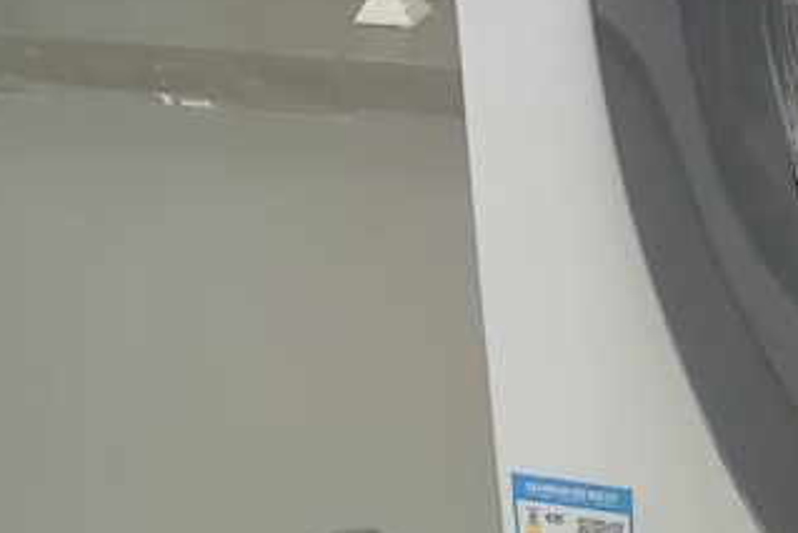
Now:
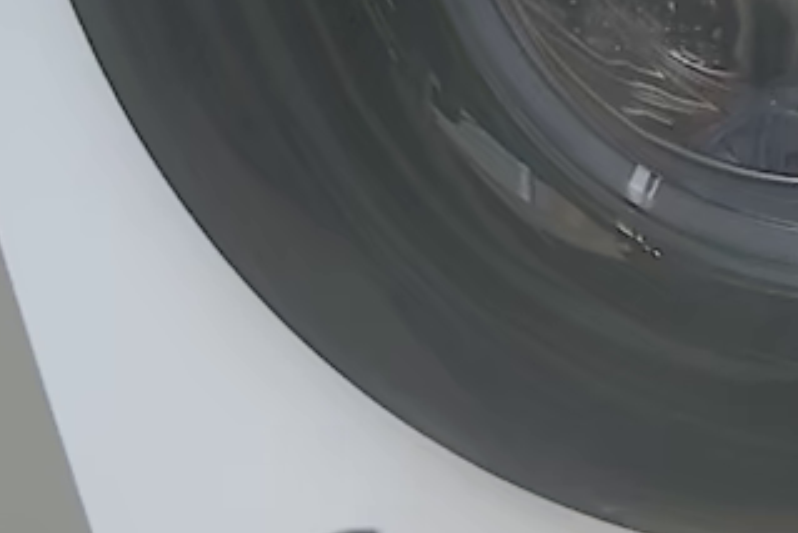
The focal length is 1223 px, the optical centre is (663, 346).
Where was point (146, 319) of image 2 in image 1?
[566, 204]
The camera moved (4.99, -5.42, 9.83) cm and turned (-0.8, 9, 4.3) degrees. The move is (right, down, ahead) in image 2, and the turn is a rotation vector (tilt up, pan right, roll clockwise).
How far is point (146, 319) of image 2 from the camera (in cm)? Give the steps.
Match in image 1: (566, 204)
Lens distortion: small
Corrected for the turn = (566, 204) rotated by (0.8, -9, -4.3) degrees = (357, 198)
Shift in x = 357 - 146 = 211 px
Pixels from centre = 357 - 663 = -306 px
Depth = (focal length * move right - pixels from centre * move ahead) / shift = (1223 * 4.99 - (-306) * 9.83) / 211 = (6102.77 - (-3007.98)) / 211 = 9110.75 / 211 = 43.2 cm
